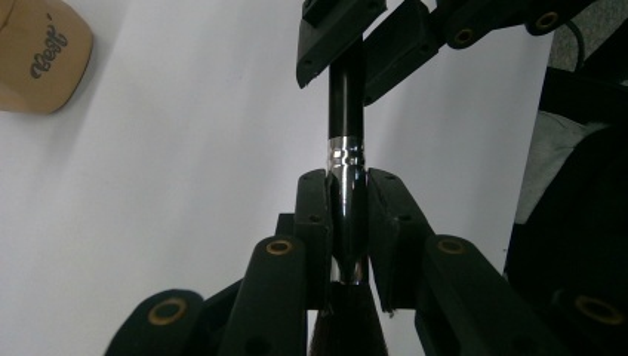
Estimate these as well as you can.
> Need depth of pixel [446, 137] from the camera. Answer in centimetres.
Pixel [446, 137] sits about 20.8cm away.
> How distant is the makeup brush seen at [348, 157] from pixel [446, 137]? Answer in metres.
Around 0.145m, point to point.
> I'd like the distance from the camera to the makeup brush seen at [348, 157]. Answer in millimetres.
About 86mm from the camera.
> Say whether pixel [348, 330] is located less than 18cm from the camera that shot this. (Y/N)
Y
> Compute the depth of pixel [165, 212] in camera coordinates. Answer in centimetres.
Estimated at 21.3cm.
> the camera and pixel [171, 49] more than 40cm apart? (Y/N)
N
